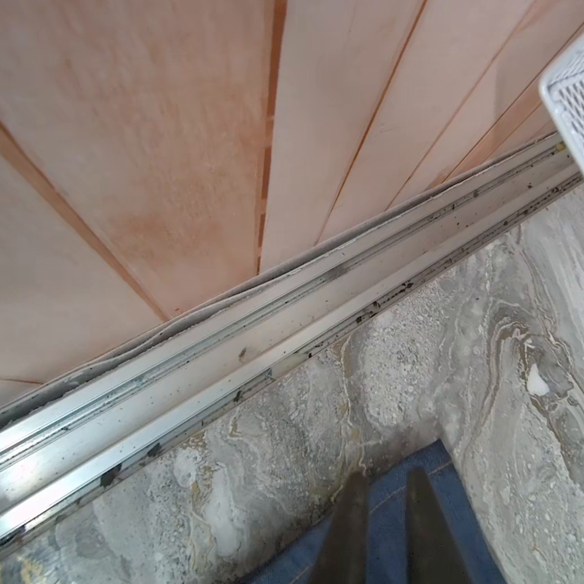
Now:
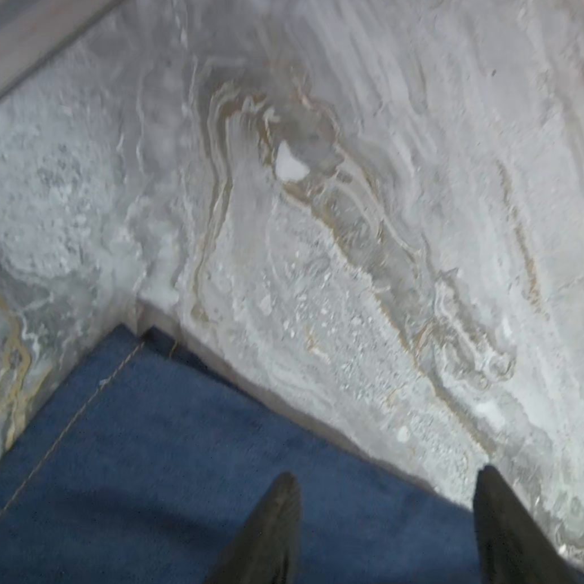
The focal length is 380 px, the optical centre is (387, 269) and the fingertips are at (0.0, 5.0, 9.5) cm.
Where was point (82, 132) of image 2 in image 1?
[424, 333]
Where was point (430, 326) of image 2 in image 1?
out of view
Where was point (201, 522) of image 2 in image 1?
out of view
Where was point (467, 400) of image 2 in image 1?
out of view
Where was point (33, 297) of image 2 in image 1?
[372, 436]
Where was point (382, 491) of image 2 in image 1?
out of view
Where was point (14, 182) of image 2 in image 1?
[384, 356]
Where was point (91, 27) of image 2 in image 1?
[442, 273]
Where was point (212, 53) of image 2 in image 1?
[501, 297]
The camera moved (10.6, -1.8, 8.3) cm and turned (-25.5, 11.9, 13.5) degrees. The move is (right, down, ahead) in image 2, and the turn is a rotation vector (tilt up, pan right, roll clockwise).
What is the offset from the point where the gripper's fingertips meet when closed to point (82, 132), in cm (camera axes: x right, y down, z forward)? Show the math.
In image 1: (424, 333)
Lens distortion: small
With the camera's turn undone = (424, 333) rotated by (25.5, -11.9, -13.5) degrees = (338, 160)
Shift in x = 338 - 82 = 256 px
Pixels from centre = 338 - 387 = -49 px
Depth = (focal length · move right - pixels from centre · move ahead) / shift = (380 · 10.6 - (-49) · 8.3) / 256 = (4028 - (-406.7)) / 256 = 4434.7 / 256 = 17.3 cm
Right of the camera ≈ -14.0 cm
Down from the camera ≈ -5.9 cm
From the fingertips = (right, down, depth) - fingertips = (-14.0, -5.9, 17.3) - (0.0, 5.0, 9.5) = (-14.0, -10.9, 7.8) cm
Would closing now pinch that exact spot? no
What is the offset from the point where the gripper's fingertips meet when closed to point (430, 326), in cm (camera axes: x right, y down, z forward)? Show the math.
In image 1: out of view, so can't triangulate
Estimated depth ≈ 26.9 cm
Right of the camera ≈ 3.0 cm
Down from the camera ≈ 3.8 cm
From the fingertips = (right, down, depth) - fingertips = (3.0, 3.8, 26.9) - (0.0, 5.0, 9.5) = (3.0, -1.2, 17.4) cm
Would closing now pinch that exact spot? no
